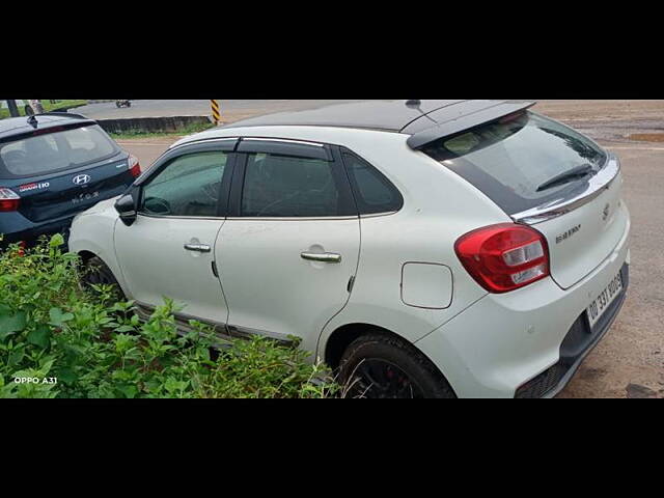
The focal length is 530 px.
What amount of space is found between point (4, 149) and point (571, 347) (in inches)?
214

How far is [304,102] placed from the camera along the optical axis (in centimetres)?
351

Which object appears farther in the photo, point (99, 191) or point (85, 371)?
point (99, 191)

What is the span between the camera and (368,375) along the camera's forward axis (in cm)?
268

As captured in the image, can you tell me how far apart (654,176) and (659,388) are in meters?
4.73

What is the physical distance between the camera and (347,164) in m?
2.75

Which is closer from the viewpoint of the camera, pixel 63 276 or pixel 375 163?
pixel 375 163

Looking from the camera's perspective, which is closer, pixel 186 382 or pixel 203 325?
pixel 186 382

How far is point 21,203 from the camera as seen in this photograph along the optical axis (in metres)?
5.10

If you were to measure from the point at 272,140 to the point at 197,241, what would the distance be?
82 cm

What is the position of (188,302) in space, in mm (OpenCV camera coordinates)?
(-983, 366, 3607)

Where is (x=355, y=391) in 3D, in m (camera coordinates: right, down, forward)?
(0.12, 0.74, 2.74)

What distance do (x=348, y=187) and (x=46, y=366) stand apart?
5.45 feet

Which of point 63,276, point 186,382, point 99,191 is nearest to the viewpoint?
point 186,382

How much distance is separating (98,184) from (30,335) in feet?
10.4

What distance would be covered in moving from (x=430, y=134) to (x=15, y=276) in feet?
9.05

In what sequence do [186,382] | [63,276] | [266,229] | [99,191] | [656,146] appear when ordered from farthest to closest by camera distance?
[656,146]
[99,191]
[63,276]
[266,229]
[186,382]

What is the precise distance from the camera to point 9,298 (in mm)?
3141

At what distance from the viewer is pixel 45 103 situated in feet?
79.6

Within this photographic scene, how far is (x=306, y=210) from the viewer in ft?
9.49

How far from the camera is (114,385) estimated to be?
8.64ft

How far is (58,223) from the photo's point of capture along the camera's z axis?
5254 mm

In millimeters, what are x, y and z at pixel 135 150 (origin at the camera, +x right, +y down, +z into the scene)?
(-5206, -2596, 13961)
